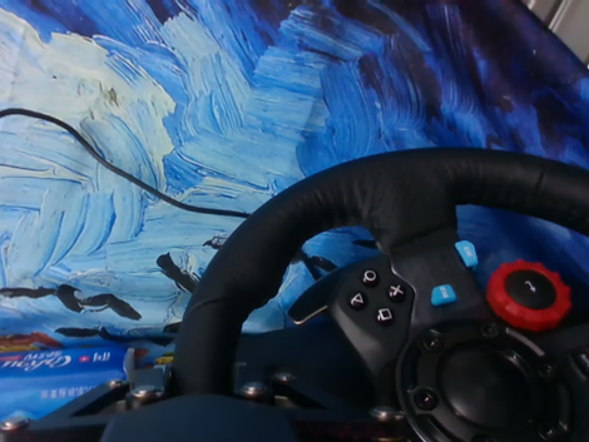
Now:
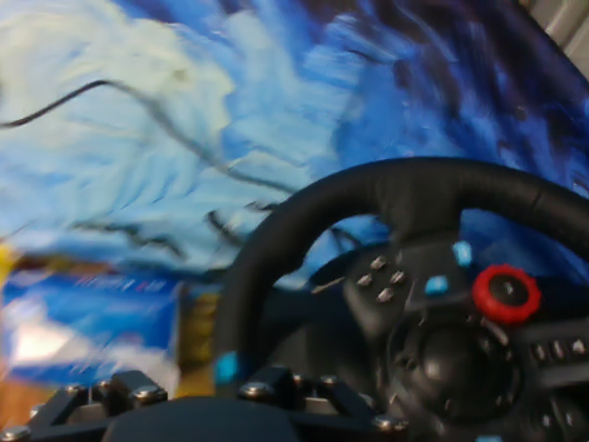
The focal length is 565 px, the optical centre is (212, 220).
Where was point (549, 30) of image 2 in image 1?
[531, 6]
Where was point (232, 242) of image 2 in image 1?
[192, 288]
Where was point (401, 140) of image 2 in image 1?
[376, 147]
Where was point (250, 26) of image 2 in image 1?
[189, 32]
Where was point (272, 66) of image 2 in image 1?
[219, 76]
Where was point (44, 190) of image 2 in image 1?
out of view
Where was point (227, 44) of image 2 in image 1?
[164, 55]
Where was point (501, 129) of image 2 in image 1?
[489, 123]
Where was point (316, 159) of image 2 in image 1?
[281, 179]
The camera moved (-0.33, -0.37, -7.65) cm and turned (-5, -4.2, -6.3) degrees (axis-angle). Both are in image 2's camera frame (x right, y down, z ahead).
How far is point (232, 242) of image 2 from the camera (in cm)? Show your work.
In image 1: (192, 288)
Lens distortion: small
Corrected for the turn = (192, 288) rotated by (5, 4.2, 6.3) degrees = (229, 238)
Parallax in y = 238 − 242 = -4 px, too small to triangulate
Estimated depth ≈ 45.3 cm
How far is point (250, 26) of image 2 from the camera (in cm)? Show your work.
In image 1: (189, 32)
Lens distortion: small
Corrected for the turn = (189, 32) rotated by (5, 4.2, 6.3) degrees = (255, -24)
Parallax in y = -24 − 26 = -50 px
Pixels from centre = -24 − 220 = -244 px
Depth = (focal length × move down − pixels from centre × move ahead) ÷ parallax = (565 × (-0.37) − (-244) × (-7.65)) ÷ (-50) = (-209.05 − 1866.6) ÷ (-50) = -2075.65 ÷ (-50) = 41.5 cm
